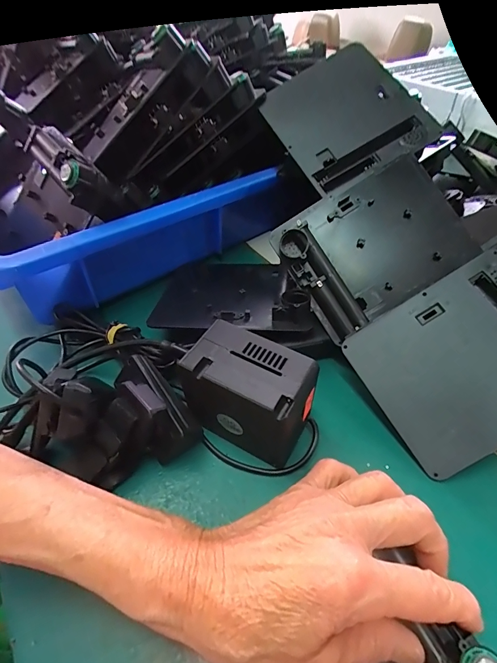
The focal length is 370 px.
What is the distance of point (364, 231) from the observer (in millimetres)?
296

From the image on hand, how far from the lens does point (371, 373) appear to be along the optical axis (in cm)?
27.0

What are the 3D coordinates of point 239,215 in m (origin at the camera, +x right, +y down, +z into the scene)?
(-0.010, -0.120, 0.382)

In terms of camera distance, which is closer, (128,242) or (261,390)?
(261,390)

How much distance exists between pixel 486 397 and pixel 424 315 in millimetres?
68

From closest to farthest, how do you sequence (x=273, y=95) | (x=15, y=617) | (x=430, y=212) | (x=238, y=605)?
(x=238, y=605)
(x=15, y=617)
(x=430, y=212)
(x=273, y=95)

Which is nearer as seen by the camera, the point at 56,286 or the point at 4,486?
the point at 4,486

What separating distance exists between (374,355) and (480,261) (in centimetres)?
10.2

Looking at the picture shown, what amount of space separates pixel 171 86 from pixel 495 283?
291 mm

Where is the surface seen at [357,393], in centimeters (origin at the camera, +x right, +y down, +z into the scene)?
(8.7, 4.9, 29.3)

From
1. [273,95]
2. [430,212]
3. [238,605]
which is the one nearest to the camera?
[238,605]

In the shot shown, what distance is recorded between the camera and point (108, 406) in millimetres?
228

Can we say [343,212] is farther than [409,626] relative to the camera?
Yes

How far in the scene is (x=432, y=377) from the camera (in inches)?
10.19

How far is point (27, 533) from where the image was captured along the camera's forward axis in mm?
165

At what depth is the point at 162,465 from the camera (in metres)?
0.252

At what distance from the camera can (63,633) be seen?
7.29 inches

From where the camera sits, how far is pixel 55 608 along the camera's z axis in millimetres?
190

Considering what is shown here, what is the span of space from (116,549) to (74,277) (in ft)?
0.701

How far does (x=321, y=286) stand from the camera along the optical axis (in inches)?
11.19

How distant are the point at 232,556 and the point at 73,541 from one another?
7.2cm

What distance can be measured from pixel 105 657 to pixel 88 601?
0.026 metres

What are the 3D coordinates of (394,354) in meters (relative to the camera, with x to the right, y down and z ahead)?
(0.106, 0.017, 0.268)
